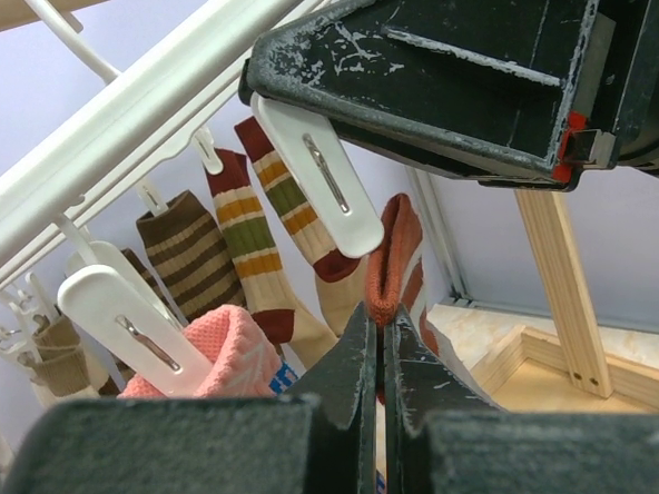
Q1. Depth check: which is nearer the camera, the pink sock at column 226, row 343 or pixel column 498, row 227?
A1. the pink sock at column 226, row 343

Q2. What is the depth value of pixel column 94, row 375? In mm, please.
A2. 364 mm

Q3. Judging from the image, how far is pixel column 498, row 227 from the pink sock at column 226, row 343? In mm, please.
A3. 702 mm

Q4. Pixel column 409, row 125 is how far from the camera? In mm, please.
A4. 125 mm

Q5. Work out how far pixel column 344, row 297 is from pixel column 409, row 125. In mm, please.
A5. 438 mm

Q6. Which sits further from the lens, pixel column 344, row 297 or pixel column 591, row 233?
A6. pixel column 591, row 233

Q7. At what distance from the camera does pixel column 431, row 31 appear? In mm, please.
A7. 123 mm

Q8. Q: distance between pixel column 74, row 189 and pixel column 431, row 31? In mm, please.
A8. 97 mm

